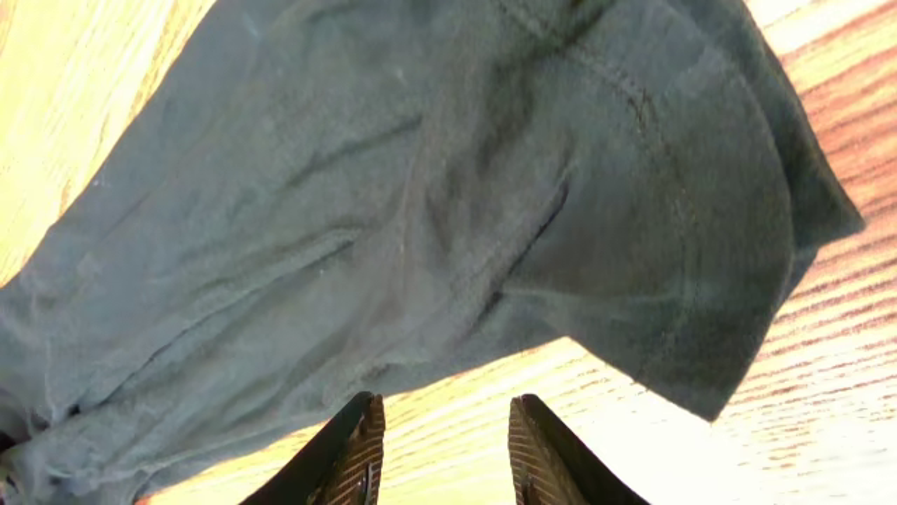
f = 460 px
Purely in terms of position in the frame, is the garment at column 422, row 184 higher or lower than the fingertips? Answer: Higher
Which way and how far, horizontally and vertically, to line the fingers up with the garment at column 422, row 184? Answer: Left by 0.8 cm, then up by 2.7 cm
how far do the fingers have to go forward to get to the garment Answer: 7.9 cm
